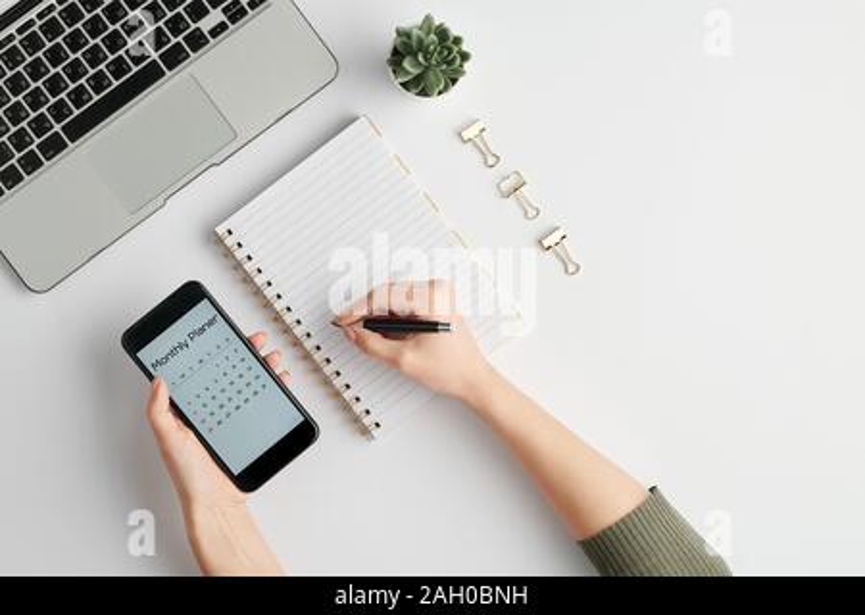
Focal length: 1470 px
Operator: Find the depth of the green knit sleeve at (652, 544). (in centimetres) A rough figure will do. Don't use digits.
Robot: one hundred eight centimetres
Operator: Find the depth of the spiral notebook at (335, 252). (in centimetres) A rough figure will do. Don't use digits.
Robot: one hundred nine centimetres
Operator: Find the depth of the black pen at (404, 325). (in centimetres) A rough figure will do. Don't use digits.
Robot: one hundred six centimetres
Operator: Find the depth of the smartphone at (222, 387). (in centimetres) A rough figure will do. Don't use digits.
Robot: one hundred seven centimetres
